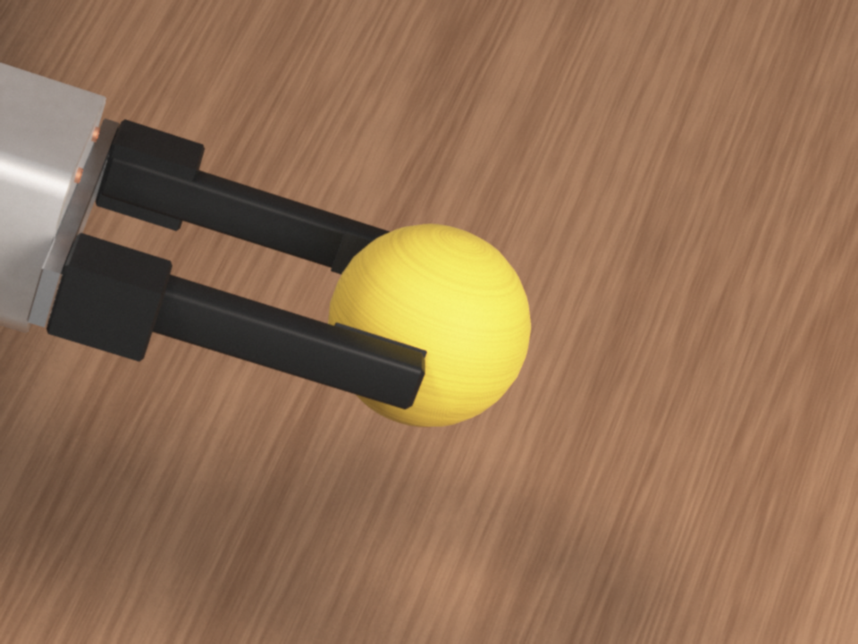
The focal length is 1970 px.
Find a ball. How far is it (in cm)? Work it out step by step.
Pixel: (440, 316)
Endpoints: (396, 229), (469, 417)
Size in the image = sqrt((469 - 396)^2 + (417 - 229)^2) = 202 px
Physical size: about 6.5 cm
Depth = focal length * physical size / size in the image = 1970 * 6.5 / 202 = 63.4 cm
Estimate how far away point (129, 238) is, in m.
0.998
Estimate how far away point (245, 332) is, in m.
0.596
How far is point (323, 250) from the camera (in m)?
0.674
